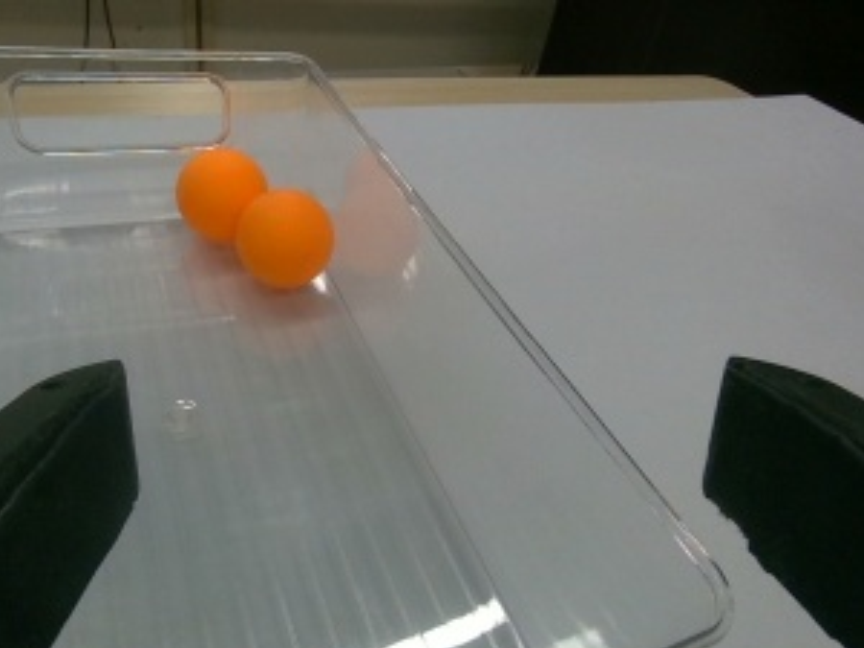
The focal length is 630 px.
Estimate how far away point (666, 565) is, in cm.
12.0
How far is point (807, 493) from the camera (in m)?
0.066
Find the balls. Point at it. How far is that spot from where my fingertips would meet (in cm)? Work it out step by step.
Where the fingertips would meet: at (410, 387), depth: about 11.4 cm
Balls: at (254, 217), depth: about 24.7 cm
Forward = object depth - fingertip depth = 24.7 - 11.4 = 13.3 cm
Right of the fingertips: about -5.0 cm
Down from the fingertips: about -5.8 cm
Total distance = sqrt(forward^2 + right^2 + down^2) = sqrt(13.3^2 + (-5.0)^2 + (-5.8)^2) = 15.3 cm
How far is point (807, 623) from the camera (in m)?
0.196
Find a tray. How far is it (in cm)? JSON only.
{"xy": [554, 390], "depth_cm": 14.3}
